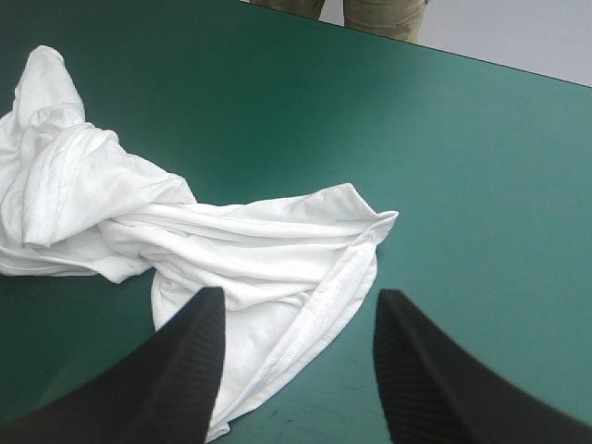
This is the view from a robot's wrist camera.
> Depth of the spot at (x=327, y=178) from the viewer?
50 cm.
> How far is it from the spot at (x=382, y=240) over to the spot at (x=467, y=355)?
37 cm.
> From where this photo was taken, how far away is the spot at (x=74, y=364)?
39 cm.
> For the spot at (x=157, y=98) and the spot at (x=382, y=240), whose distance to the camera is larger?
The spot at (x=157, y=98).
> How much further away from here is the spot at (x=459, y=271) than the spot at (x=467, y=355)?
35 cm.
